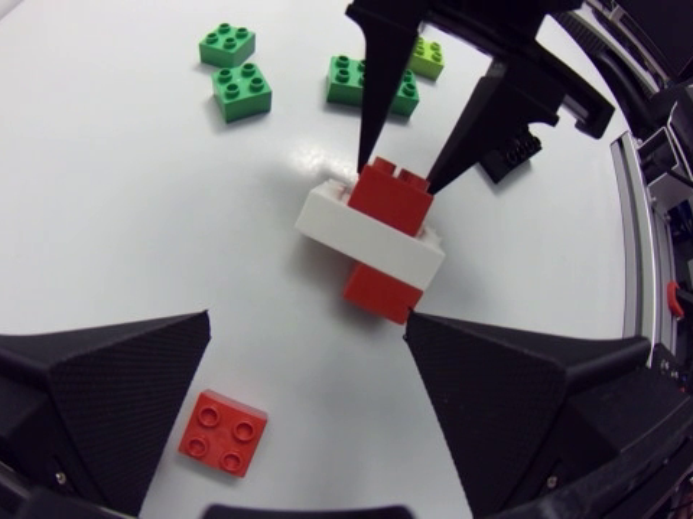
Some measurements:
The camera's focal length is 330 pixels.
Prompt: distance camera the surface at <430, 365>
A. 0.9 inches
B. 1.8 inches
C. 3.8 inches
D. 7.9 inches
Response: C

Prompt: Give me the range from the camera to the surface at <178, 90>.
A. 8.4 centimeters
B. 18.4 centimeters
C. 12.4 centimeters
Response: B

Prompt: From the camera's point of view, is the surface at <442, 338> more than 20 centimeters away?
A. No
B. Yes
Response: A

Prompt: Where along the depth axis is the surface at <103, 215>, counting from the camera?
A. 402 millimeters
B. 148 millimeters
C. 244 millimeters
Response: B

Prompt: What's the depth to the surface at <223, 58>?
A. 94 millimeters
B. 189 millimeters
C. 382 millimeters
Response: B

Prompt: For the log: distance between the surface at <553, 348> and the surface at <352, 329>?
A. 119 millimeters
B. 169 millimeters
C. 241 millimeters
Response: A

